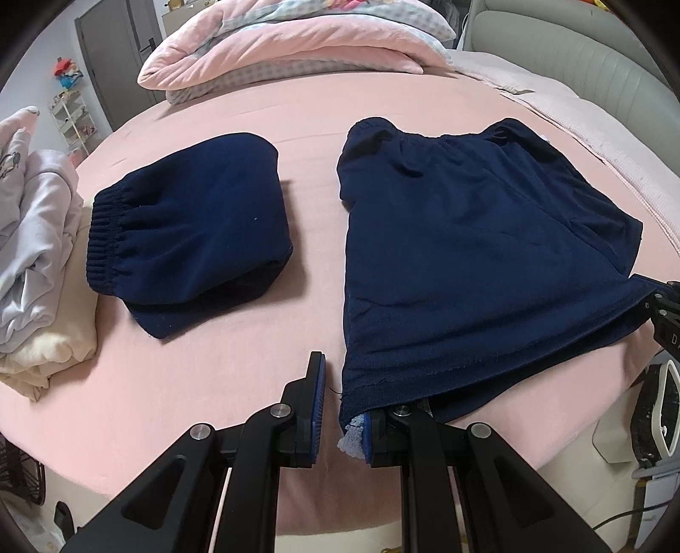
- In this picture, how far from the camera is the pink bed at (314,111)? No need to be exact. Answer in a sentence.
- The pink bed at (314,111) sits 39 centimetres from the camera.
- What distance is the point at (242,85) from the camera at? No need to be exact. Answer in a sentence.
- In this image, the depth of the point at (242,85) is roughly 65 centimetres.
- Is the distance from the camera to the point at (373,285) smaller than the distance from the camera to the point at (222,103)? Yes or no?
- yes
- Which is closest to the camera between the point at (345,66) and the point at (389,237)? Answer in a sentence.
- Of the two, the point at (345,66) and the point at (389,237), the one nearest the camera is the point at (389,237).
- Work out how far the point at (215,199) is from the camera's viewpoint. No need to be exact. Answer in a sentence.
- From where the picture was taken, the point at (215,199) is about 16 centimetres away.
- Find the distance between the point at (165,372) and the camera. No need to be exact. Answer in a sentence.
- Seen from the camera, the point at (165,372) lies at a depth of 15 centimetres.
